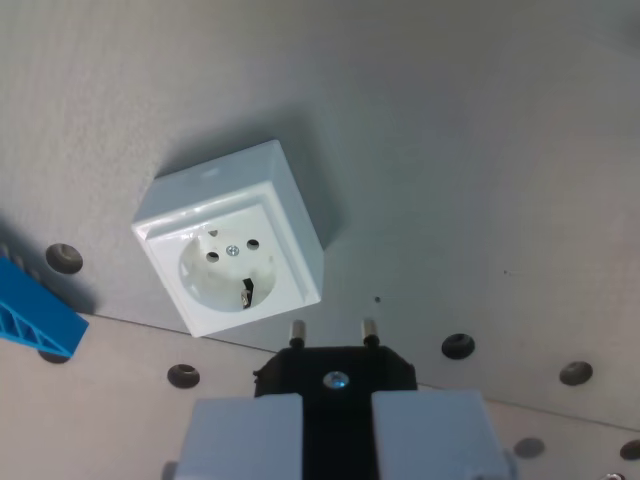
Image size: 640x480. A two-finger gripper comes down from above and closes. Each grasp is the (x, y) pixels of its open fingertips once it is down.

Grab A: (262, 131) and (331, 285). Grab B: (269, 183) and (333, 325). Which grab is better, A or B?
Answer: A

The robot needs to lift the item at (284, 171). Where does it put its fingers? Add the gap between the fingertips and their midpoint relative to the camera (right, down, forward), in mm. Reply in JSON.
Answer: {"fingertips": [[248, 136], [329, 285]], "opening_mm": 79, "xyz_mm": [-14, -10, 271]}

